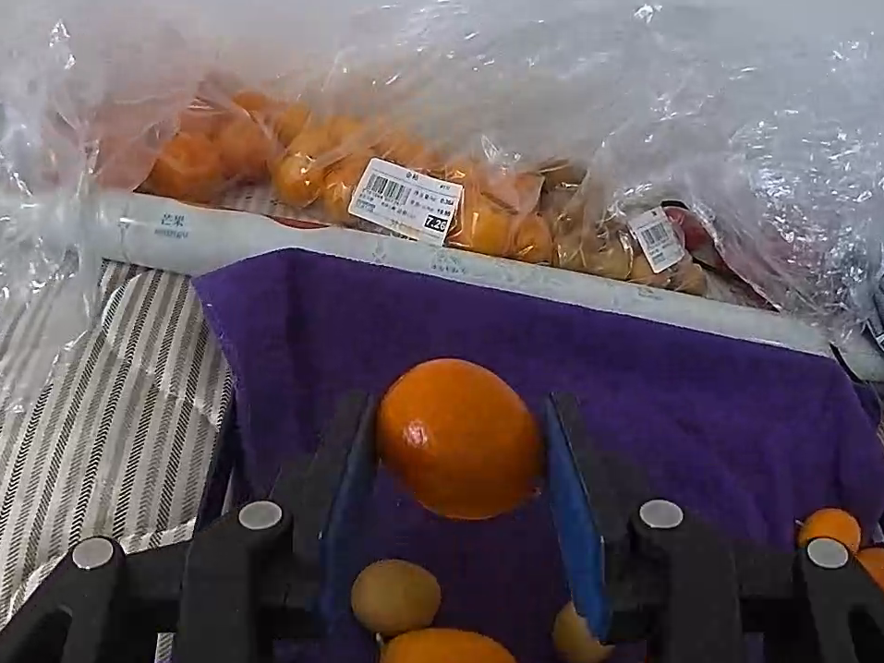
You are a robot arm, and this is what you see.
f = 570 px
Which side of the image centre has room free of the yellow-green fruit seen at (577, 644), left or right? Left
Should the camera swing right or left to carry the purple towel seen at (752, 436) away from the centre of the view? Left
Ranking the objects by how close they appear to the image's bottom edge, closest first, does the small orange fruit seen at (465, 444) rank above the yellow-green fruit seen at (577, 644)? No
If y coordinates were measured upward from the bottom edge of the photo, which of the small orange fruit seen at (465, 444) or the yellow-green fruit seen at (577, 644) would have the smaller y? The yellow-green fruit
